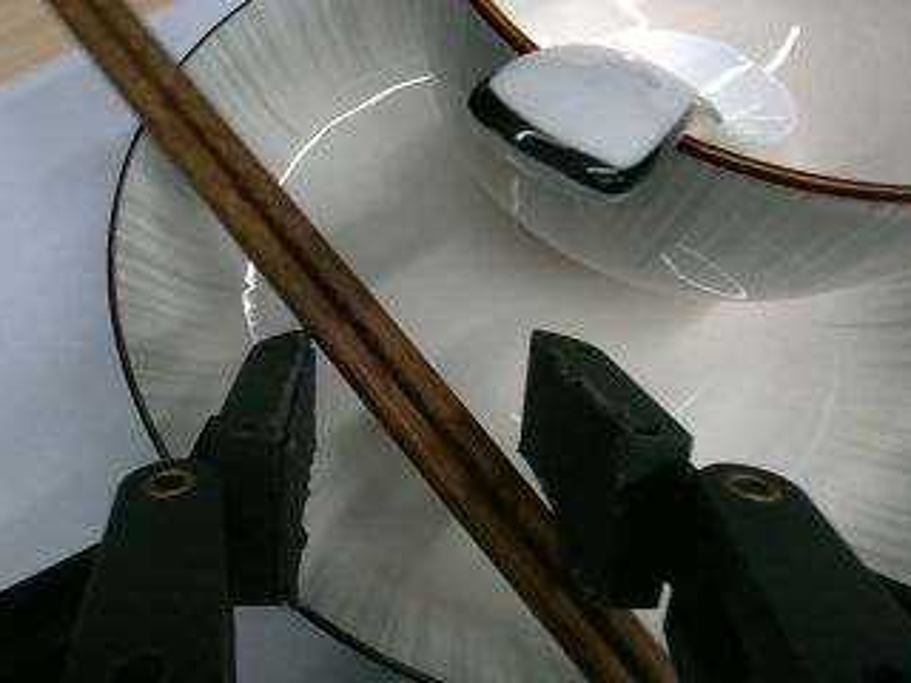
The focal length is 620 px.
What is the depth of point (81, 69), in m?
0.18
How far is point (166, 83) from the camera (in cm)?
13.3
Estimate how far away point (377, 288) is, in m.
0.14
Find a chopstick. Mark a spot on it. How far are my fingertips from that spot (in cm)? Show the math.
Where the fingertips would meet: at (420, 382), depth ≈ 11.4 cm
Chopstick: at (445, 442), depth ≈ 9.4 cm
Ahead = object depth − fingertip depth = 9.4 − 11.4 = -2.0 cm
Right of the fingertips ≈ 0.2 cm
Down from the fingertips ≈ 0.8 cm
Straight-line distance = √(ahead² + right² + down²) = √((-2.0)² + 0.2² + 0.8²) = 2.2 cm
